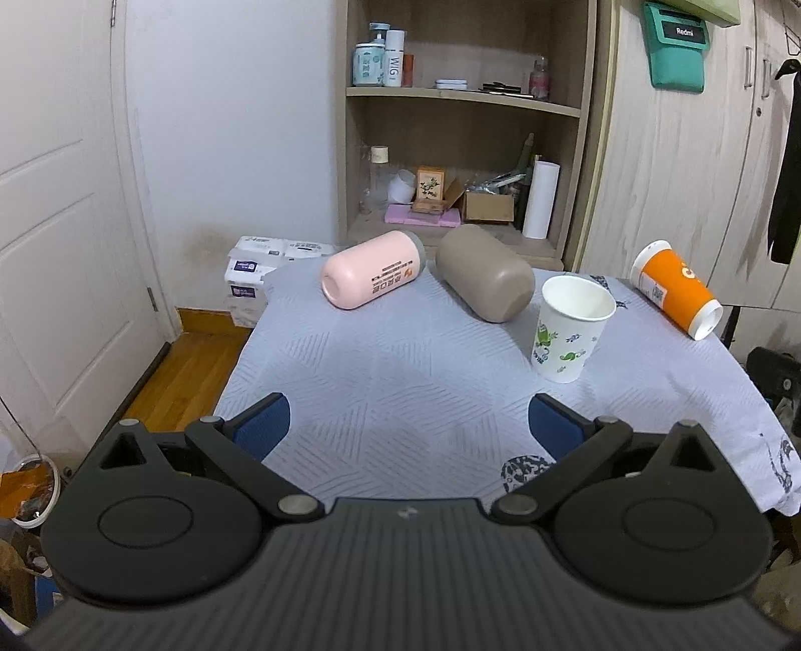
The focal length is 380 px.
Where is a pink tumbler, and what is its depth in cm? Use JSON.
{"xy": [363, 272], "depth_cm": 37.3}
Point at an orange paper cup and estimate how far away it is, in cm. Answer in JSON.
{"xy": [660, 274], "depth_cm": 41.0}
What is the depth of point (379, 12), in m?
0.715
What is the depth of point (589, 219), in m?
0.657
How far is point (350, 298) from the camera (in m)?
0.374
